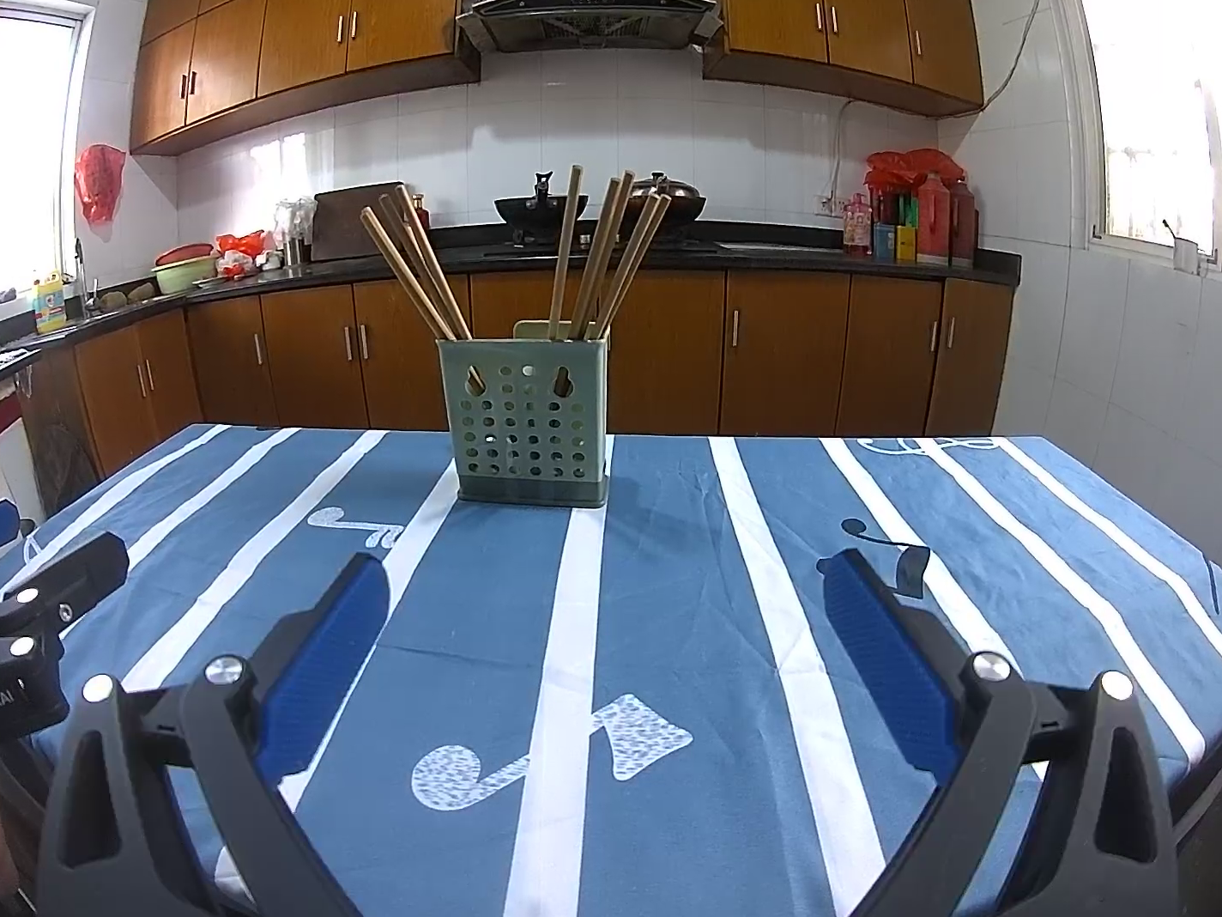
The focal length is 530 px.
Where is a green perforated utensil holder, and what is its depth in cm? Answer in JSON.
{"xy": [526, 443], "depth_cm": 42.1}
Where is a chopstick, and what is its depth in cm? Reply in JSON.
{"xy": [655, 210], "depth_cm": 31.8}
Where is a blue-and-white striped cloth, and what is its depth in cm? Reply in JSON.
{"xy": [607, 737], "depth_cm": 22.1}
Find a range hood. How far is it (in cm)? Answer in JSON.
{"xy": [589, 1], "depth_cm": 129.7}
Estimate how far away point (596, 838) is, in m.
0.168
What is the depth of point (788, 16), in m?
1.368
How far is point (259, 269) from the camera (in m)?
1.831
